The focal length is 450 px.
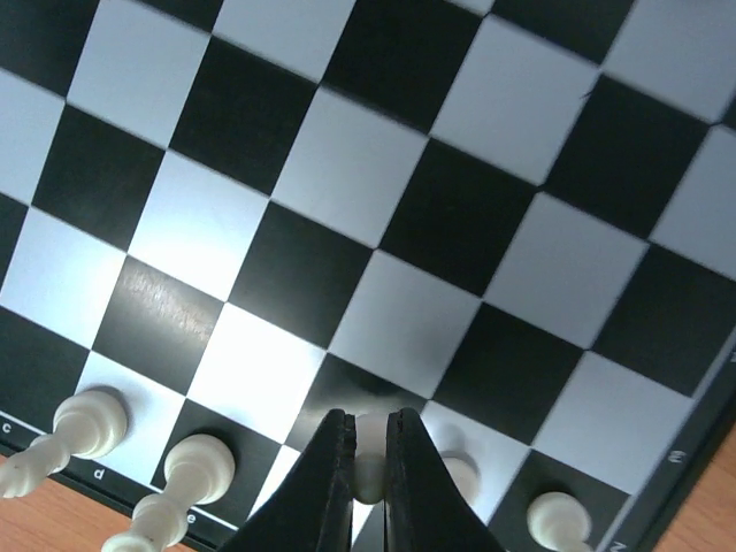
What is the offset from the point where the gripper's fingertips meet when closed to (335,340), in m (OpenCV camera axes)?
(-0.010, -0.014, 0.029)

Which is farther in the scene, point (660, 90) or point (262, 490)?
point (262, 490)

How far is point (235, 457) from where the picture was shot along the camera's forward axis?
0.432ft

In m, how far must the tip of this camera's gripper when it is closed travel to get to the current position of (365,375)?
0.03

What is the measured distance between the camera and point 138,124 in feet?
0.40

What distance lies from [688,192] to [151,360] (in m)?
0.15

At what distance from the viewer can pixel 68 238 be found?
12.7 centimetres

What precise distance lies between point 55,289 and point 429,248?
0.354 feet

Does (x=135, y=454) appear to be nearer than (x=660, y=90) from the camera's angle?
No

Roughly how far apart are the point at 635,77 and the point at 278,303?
10.8 cm

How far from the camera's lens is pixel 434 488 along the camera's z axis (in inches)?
2.39

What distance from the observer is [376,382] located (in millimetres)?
125

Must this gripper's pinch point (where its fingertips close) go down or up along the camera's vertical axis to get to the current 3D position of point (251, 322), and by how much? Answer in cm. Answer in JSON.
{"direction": "up", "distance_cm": 1.9}

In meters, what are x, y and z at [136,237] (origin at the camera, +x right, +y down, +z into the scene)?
(-0.065, -0.010, 0.125)

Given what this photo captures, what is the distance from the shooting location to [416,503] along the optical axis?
57 millimetres

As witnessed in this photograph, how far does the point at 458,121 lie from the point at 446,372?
6.7 centimetres

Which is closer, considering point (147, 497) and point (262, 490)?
point (147, 497)

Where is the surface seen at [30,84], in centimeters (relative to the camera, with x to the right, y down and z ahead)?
(-9.3, -5.2, 12.2)

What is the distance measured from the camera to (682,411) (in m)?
0.12

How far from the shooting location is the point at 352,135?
0.12 m

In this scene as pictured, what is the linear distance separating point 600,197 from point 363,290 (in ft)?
0.22

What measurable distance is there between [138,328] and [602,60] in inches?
5.63

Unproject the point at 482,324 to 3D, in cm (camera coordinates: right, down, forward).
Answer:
(3.1, 1.4, 12.1)

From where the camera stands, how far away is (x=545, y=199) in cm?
11.6

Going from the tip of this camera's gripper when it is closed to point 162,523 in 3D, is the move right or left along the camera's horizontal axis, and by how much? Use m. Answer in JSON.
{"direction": "left", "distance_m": 0.049}
